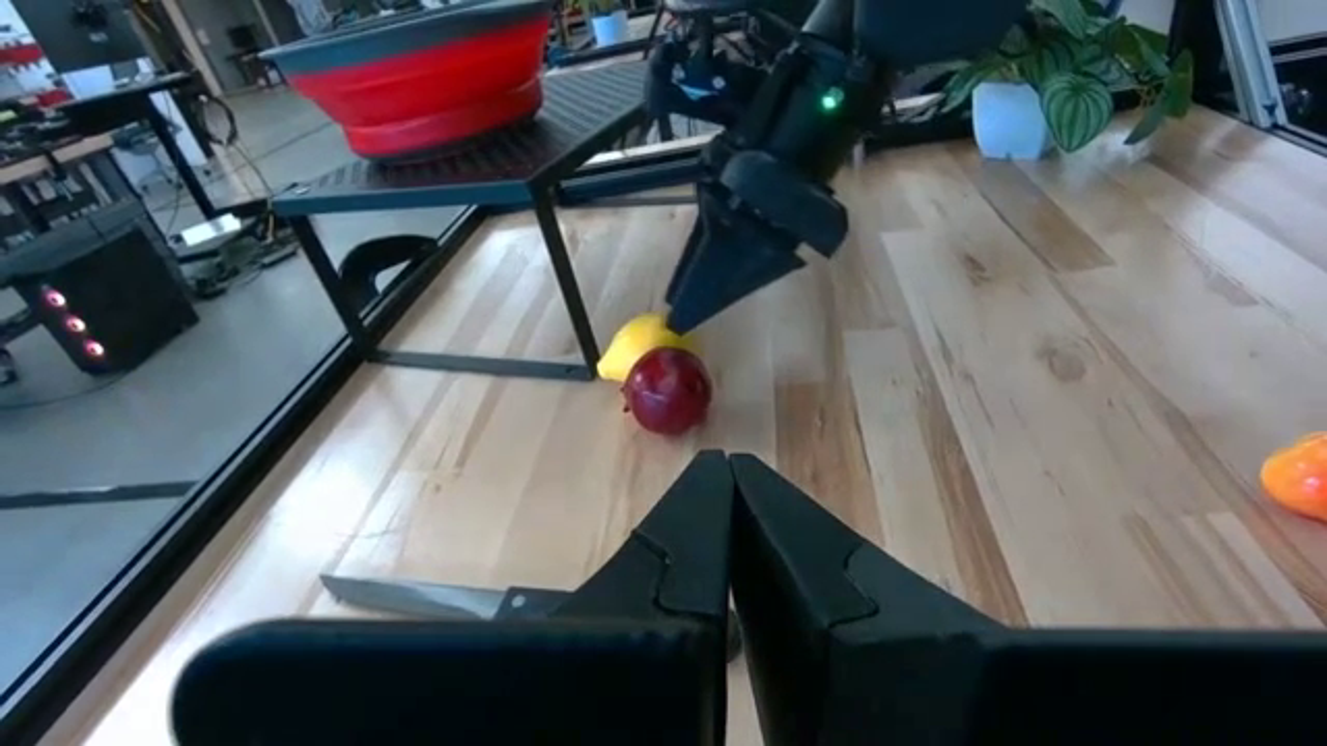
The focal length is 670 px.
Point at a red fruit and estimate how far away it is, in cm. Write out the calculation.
Pixel: (666, 390)
Opposite edges: (646, 353), (688, 428)
Apparent size = √((688 − 646)² + (428 − 353)²) = 86 px
True size ≈ 4.7 cm
Depth = focal length × true size ÷ apparent size = 670 × 4.7 ÷ 86 = 36.6 cm
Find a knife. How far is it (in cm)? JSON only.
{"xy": [399, 597], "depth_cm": 31.0}
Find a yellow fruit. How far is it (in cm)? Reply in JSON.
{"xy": [643, 334], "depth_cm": 40.6}
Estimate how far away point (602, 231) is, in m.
0.697
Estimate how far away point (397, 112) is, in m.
0.413
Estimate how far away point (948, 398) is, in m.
0.355
